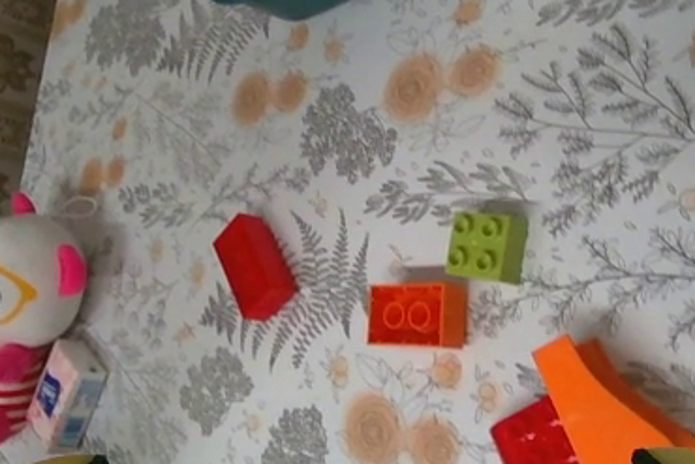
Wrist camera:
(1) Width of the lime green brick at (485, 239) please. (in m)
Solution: 0.035 m
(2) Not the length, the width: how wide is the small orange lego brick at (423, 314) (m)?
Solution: 0.030 m
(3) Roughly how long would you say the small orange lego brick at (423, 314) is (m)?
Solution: 0.052 m
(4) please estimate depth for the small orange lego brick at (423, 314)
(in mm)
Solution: 369 mm
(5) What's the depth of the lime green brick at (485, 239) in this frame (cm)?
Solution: 35.3 cm
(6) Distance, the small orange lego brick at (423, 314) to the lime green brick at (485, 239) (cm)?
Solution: 5.1 cm
